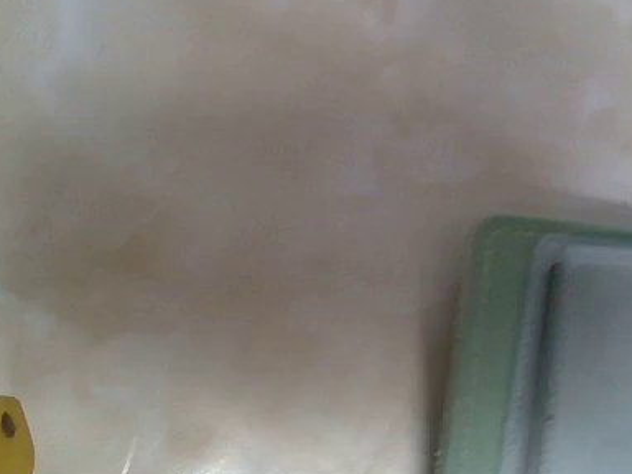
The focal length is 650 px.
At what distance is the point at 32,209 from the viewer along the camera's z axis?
121 mm

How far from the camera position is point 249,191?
124 mm

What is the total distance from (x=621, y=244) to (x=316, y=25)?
7.4 cm

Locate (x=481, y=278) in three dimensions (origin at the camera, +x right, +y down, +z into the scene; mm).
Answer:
(33, 8, 127)

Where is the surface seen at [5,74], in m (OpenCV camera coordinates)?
(-0.057, -0.030, 0.118)

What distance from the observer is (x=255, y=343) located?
127mm

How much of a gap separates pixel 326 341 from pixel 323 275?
1.3 centimetres

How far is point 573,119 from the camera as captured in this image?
129mm

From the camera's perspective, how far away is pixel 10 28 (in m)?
0.118

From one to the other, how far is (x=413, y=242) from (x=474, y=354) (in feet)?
0.083

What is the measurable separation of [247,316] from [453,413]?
0.045 m

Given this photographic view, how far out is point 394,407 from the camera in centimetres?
13.1

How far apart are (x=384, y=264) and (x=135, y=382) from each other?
0.052m

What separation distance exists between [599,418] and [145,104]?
108mm

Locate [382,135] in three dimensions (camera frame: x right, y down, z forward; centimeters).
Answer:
(1.3, -2.0, 12.6)

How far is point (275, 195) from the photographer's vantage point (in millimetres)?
125

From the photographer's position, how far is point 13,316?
0.122 meters

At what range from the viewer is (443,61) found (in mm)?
126
